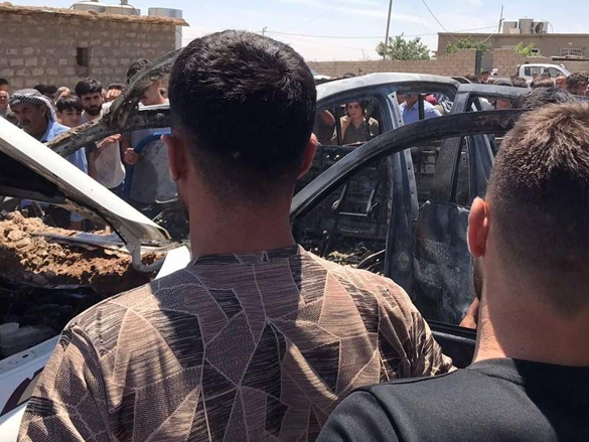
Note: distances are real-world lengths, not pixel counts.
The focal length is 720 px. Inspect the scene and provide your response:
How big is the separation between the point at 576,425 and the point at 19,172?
252 cm

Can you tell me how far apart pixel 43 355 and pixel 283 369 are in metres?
1.51

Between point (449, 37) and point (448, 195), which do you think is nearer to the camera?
point (448, 195)

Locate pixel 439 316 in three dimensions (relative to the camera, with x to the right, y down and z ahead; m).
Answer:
(0.72, 0.47, 3.55)

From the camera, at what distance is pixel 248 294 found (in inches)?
50.5

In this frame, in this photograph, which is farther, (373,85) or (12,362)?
(373,85)

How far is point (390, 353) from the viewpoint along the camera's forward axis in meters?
1.43

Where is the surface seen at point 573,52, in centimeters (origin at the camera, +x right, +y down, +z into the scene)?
(2063, -1244, 5322)

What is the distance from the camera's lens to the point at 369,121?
285 inches

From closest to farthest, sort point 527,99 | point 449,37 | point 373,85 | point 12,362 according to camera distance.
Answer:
1. point 12,362
2. point 527,99
3. point 373,85
4. point 449,37

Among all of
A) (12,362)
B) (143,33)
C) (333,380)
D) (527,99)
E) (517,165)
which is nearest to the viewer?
(517,165)

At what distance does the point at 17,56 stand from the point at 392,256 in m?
13.5

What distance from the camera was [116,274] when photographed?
305 centimetres

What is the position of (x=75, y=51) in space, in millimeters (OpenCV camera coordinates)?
(-5014, -3864, 16438)

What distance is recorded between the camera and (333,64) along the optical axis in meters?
41.8

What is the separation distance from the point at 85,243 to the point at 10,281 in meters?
0.37

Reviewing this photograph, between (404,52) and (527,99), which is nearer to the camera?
(527,99)

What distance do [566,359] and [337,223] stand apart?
4.09m

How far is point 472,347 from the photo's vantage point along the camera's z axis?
2449mm

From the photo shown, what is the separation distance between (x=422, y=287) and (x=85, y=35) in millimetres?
14817

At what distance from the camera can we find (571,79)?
388 inches

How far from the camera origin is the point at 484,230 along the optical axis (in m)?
1.17

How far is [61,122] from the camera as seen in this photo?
7109 millimetres
